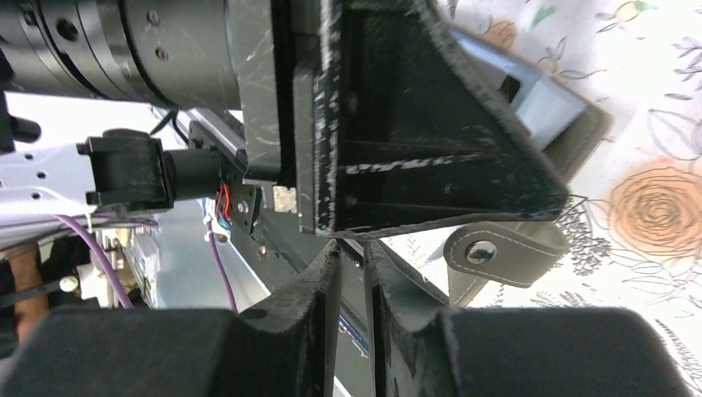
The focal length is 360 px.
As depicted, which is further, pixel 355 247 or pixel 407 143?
pixel 355 247

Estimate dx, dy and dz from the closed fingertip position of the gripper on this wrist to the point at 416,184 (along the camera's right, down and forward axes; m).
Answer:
(0.020, -0.024, -0.040)

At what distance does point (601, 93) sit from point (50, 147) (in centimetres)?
41.2

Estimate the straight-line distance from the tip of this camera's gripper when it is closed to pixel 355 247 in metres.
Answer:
0.154

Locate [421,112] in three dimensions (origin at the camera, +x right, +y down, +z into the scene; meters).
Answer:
(0.018, -0.025, 0.098)

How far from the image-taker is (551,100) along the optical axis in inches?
6.55

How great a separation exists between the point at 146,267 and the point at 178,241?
0.523ft

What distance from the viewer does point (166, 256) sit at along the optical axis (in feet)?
2.312

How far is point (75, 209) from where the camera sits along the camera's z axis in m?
0.323

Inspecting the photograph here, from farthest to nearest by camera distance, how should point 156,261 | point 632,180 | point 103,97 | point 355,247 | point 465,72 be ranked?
1. point 156,261
2. point 355,247
3. point 632,180
4. point 103,97
5. point 465,72

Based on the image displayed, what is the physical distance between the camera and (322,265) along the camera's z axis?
113mm

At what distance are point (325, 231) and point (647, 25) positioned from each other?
16.2 cm

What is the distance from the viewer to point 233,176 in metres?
0.429

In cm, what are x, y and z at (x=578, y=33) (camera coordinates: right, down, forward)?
(10.6, -8.0, 16.7)

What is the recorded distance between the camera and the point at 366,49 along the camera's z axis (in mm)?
88

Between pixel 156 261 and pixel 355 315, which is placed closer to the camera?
pixel 355 315

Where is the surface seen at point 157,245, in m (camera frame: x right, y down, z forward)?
(-0.409, 0.089, 0.740)

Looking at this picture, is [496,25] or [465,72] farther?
[496,25]

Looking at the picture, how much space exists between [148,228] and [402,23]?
83.8 cm

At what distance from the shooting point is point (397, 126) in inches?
3.94

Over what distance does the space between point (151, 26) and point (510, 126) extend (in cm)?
10.0

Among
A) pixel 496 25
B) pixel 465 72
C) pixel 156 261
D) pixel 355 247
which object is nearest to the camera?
pixel 465 72

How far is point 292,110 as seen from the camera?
3.89 inches

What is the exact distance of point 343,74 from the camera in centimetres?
8.5

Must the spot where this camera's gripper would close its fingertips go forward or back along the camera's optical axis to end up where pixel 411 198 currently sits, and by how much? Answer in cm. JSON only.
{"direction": "back", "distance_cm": 3.8}

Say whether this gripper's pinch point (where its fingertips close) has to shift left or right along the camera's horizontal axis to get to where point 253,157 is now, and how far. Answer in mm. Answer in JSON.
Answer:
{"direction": "left", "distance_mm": 28}

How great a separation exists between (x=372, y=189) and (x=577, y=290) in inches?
5.54
